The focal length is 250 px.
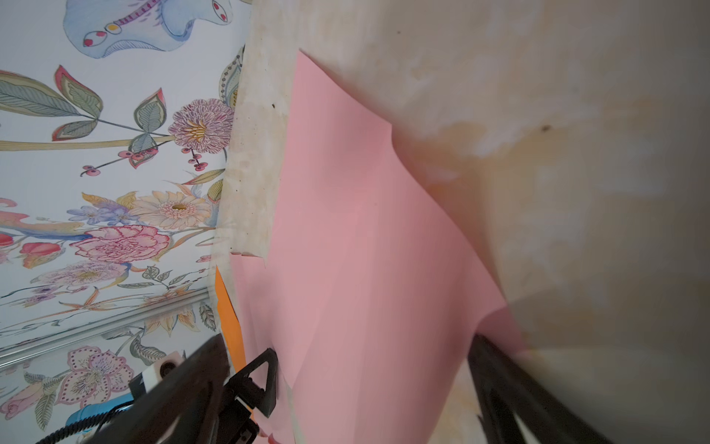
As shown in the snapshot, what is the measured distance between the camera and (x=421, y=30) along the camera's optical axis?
0.328 feet

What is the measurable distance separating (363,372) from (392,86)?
6.17 inches

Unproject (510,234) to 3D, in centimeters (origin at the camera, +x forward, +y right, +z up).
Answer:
(8.3, 5.5, -0.7)

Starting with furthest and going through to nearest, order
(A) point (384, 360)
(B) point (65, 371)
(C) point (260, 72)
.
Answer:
(B) point (65, 371) > (C) point (260, 72) > (A) point (384, 360)

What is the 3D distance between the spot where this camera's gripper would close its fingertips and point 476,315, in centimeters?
5.1

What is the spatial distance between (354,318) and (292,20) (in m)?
0.199

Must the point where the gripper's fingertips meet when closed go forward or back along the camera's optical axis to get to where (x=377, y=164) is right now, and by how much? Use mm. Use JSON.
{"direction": "forward", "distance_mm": 33}

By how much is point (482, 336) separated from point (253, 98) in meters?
0.271

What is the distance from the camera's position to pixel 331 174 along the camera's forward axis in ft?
0.536

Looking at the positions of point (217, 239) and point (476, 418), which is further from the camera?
point (217, 239)

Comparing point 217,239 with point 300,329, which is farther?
point 217,239

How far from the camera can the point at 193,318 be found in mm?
837

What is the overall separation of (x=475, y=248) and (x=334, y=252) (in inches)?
3.82

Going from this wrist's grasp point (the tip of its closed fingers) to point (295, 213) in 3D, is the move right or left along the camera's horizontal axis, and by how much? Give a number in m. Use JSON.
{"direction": "left", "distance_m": 0.045}

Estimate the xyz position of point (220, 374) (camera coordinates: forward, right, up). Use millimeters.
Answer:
(94, -48, -57)

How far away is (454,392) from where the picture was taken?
106 mm

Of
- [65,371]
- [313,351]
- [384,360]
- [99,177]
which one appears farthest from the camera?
[65,371]

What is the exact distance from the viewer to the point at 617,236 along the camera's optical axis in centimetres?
6.3

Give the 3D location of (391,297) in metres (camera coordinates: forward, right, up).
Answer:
(0.132, 0.024, -0.042)

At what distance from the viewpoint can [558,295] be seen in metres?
0.074

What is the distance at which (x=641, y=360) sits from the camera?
0.205ft

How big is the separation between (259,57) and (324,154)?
137mm

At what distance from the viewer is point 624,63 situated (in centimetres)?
5.9

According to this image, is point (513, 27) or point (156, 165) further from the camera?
point (156, 165)

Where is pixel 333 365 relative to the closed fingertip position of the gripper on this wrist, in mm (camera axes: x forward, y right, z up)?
(95, -11, -58)

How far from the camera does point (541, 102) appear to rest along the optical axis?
72 mm

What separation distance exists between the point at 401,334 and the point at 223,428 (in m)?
0.274
